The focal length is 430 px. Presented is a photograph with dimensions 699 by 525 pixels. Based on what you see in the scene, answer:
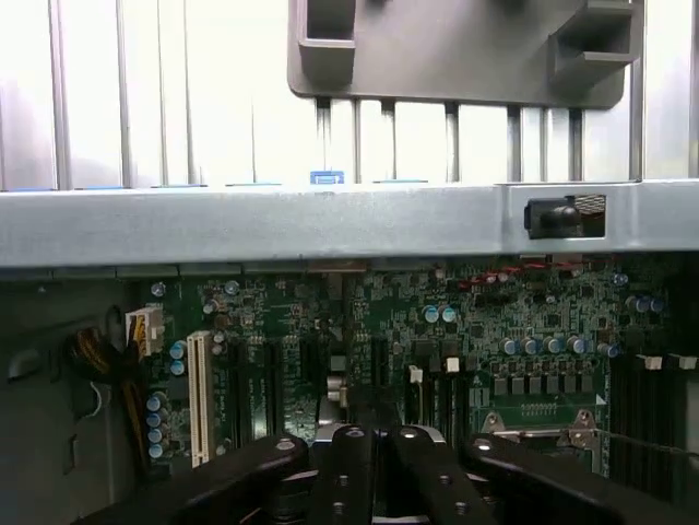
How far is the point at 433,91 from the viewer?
26.0cm

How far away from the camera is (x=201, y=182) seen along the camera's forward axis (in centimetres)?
25.9

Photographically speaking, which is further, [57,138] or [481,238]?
[57,138]

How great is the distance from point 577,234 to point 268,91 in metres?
0.213

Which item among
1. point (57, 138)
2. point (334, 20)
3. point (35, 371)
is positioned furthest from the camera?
point (57, 138)

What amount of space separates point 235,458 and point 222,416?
0.164 m

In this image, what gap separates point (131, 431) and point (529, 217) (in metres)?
0.234

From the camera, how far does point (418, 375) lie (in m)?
0.231

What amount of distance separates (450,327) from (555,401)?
3.10 inches

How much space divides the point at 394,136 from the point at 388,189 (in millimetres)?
180

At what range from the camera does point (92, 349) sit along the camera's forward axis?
0.178 m

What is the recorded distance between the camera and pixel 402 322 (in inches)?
9.81

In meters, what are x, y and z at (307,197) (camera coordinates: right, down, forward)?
(-0.009, -0.016, 0.097)

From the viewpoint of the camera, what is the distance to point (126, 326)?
22.0 centimetres

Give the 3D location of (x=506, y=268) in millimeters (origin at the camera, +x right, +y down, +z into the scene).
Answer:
(91, 0, 247)

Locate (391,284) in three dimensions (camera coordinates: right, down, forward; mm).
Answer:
(25, 10, 248)

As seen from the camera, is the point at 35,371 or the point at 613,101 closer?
the point at 35,371

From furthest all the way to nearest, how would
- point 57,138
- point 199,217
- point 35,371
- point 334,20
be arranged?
point 57,138 > point 334,20 > point 35,371 > point 199,217

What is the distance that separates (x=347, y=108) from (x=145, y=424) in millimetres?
218

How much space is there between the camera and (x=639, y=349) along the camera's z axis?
0.830 ft

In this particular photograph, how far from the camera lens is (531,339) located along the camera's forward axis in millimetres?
249

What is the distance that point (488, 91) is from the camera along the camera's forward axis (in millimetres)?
261

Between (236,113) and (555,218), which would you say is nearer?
(555,218)
